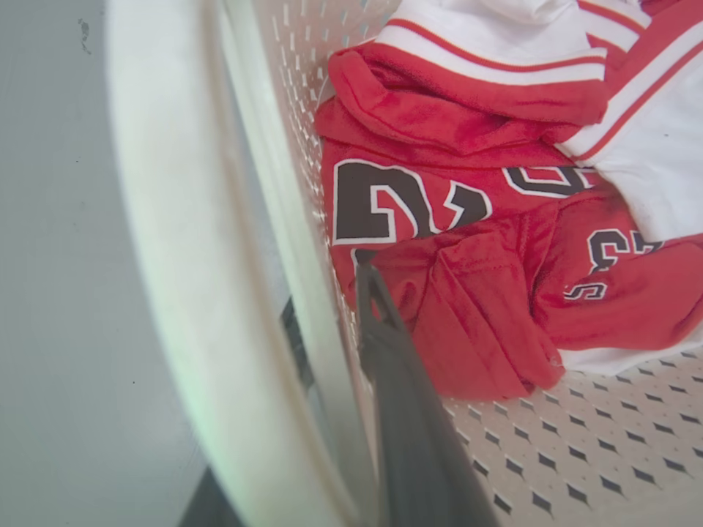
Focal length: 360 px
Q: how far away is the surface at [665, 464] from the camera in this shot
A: ~12.8 cm.
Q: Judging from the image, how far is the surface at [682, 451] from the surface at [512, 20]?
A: ~18.8 cm.
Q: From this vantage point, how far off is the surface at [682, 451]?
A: ~13.1 cm.
